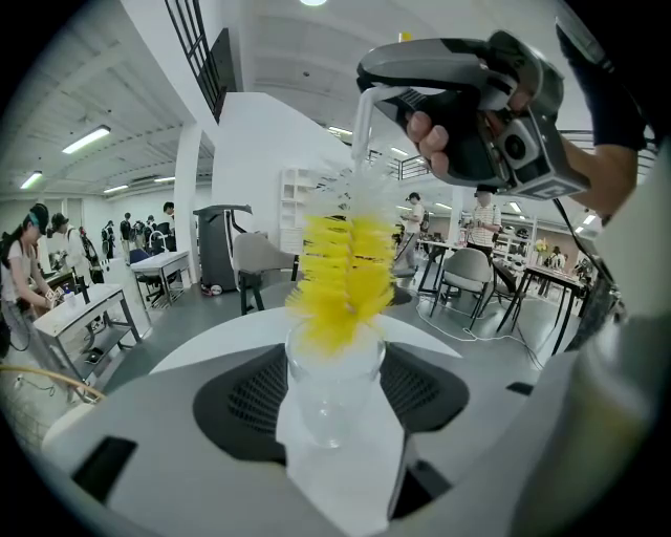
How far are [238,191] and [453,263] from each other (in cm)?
345.3

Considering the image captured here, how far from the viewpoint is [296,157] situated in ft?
8.85

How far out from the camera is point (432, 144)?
0.286 ft

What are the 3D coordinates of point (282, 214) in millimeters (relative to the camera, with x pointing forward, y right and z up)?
(2853, -980, 1017)

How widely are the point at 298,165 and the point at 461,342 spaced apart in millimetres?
3668

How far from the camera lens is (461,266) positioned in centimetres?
120.1

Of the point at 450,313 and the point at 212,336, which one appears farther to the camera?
the point at 450,313

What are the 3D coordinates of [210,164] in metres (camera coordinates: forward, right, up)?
(3.194, -3.388, 2.842)

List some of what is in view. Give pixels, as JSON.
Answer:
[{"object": "clear cup", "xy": [329, 390]}]

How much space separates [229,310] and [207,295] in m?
0.59

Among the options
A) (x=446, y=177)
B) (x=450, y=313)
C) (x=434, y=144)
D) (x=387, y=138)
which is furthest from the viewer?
(x=387, y=138)

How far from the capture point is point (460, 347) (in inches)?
41.89

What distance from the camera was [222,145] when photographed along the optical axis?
7.134 ft

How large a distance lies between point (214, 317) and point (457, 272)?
7.628 ft

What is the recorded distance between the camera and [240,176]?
2.46 metres

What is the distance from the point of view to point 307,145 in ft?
8.88

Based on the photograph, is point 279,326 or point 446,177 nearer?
point 446,177

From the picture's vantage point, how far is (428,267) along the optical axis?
209.1 centimetres
